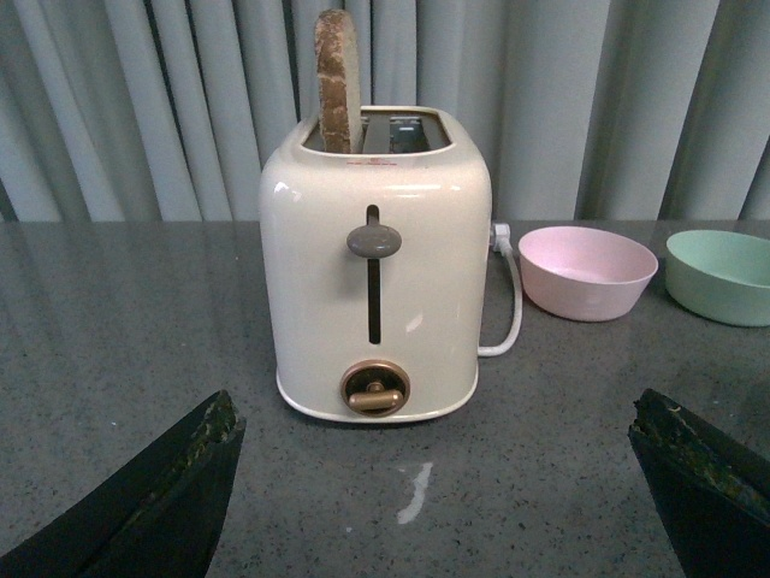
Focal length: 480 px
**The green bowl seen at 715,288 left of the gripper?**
no

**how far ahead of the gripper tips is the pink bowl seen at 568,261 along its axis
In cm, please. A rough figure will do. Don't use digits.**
thirty-six centimetres

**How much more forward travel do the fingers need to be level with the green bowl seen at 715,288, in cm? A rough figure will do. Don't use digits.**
twenty-seven centimetres

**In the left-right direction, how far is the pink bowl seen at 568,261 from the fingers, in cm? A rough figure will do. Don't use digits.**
right by eighteen centimetres

